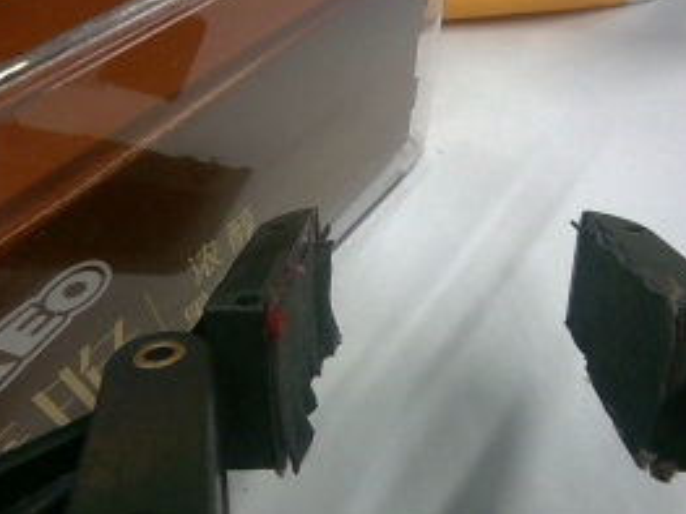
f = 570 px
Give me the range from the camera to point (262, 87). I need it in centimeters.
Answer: 9.3 cm
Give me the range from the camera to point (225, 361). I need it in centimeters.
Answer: 6.7 cm
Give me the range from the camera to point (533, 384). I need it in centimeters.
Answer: 12.3 cm
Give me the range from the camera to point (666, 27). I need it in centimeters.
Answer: 20.1 cm
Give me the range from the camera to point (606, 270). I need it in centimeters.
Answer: 8.3 cm
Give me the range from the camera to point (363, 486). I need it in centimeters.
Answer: 11.2 cm
